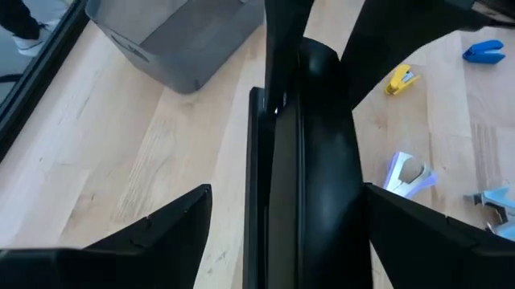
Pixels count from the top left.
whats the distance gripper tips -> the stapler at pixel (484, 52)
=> Looks like 0.367 m.
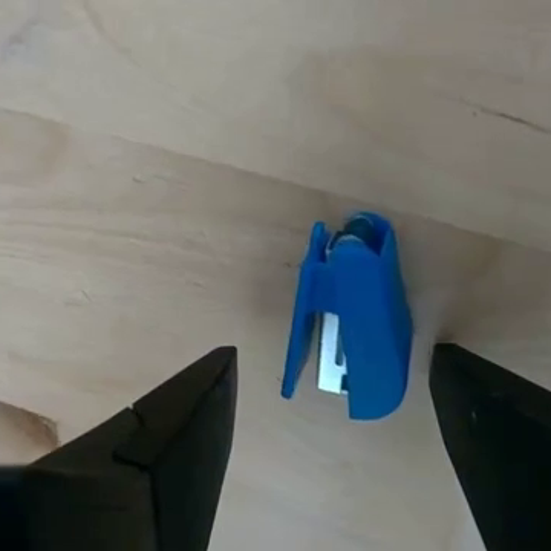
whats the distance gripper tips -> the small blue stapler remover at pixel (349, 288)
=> Looks like 0.030 m.
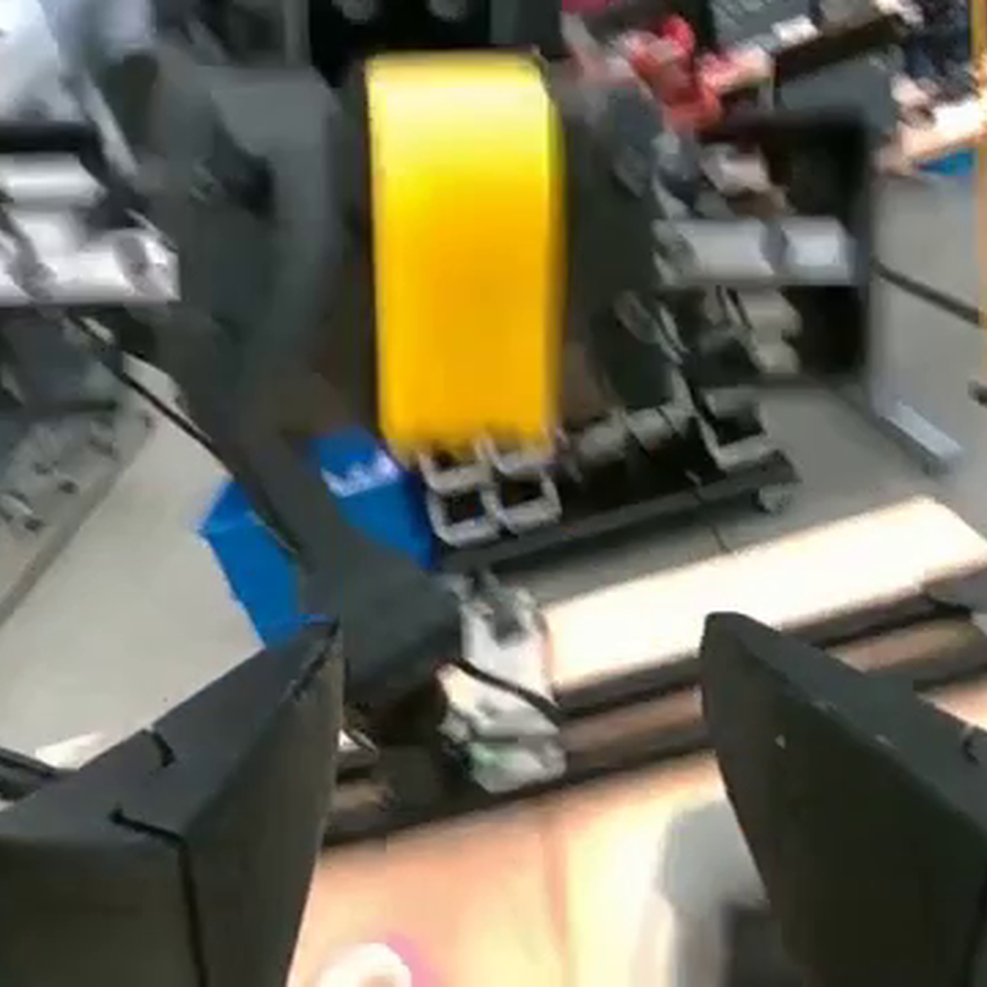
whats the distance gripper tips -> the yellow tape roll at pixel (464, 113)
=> Looks like 0.062 m.
